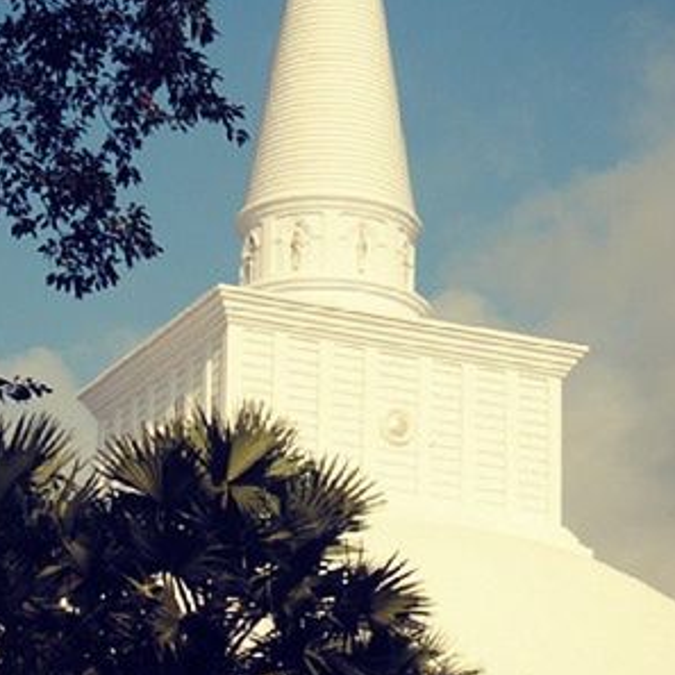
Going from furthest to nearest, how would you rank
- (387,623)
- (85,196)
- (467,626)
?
(467,626) > (387,623) > (85,196)

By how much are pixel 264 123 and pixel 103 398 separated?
20.7 feet

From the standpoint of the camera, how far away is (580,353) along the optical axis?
4606cm

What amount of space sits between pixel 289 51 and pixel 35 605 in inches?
1054

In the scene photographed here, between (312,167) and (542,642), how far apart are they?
10.1 metres

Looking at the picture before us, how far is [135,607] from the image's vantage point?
19.4m

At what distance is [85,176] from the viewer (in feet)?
55.2

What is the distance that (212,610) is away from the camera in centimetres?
1952

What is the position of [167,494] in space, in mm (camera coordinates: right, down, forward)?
(-1382, 1271, 20042)

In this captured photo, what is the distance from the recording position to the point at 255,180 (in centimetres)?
4486

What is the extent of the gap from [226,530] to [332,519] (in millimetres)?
879

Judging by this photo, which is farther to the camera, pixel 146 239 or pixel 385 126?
pixel 385 126

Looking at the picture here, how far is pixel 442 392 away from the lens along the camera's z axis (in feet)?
145

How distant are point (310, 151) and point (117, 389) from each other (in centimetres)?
616

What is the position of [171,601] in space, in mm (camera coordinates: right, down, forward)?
(-1310, 2082, 19519)

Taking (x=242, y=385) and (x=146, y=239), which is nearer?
(x=146, y=239)

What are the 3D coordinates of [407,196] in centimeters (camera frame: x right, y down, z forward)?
(126, -252, 4438)

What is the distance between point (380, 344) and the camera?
143ft

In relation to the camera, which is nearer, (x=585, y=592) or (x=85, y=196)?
(x=85, y=196)

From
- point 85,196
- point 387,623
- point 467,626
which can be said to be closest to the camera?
point 85,196

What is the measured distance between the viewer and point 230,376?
41.8 metres

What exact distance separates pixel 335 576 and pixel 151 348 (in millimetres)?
24614

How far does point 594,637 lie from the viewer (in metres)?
39.3
